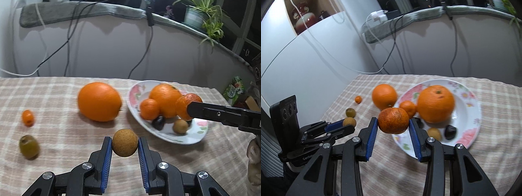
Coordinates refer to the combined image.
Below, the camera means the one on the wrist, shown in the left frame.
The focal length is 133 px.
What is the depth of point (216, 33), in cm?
33.9
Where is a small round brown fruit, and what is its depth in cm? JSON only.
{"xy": [124, 142], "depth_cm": 10.9}
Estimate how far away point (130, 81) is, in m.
0.354
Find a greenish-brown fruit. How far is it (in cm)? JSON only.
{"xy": [28, 146], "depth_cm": 13.7}
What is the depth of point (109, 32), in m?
0.394
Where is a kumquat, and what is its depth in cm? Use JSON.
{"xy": [27, 117], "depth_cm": 17.6}
